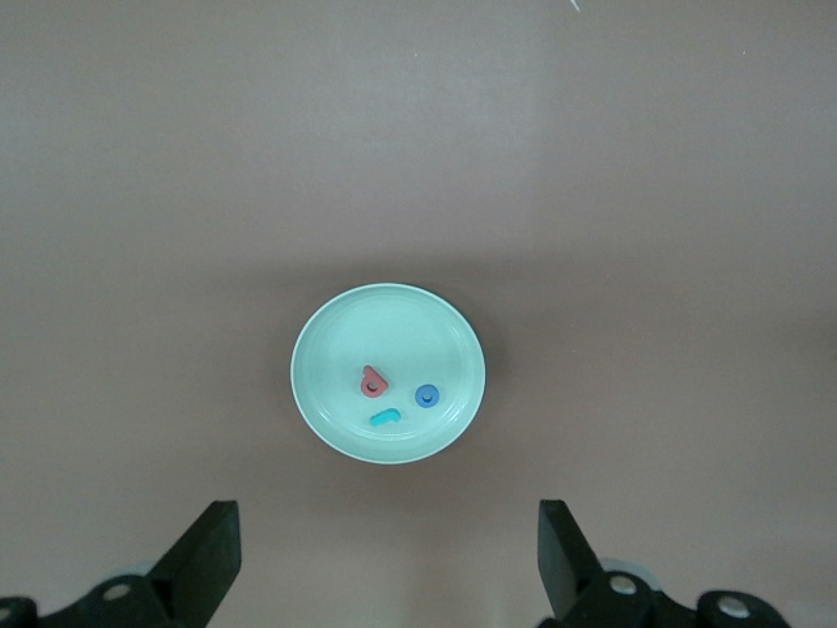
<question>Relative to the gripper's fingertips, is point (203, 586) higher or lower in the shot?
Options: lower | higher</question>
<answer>lower</answer>
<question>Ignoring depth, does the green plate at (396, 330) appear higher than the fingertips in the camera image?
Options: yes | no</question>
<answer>yes</answer>
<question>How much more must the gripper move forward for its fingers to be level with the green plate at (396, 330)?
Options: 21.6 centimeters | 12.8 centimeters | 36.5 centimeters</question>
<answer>36.5 centimeters</answer>
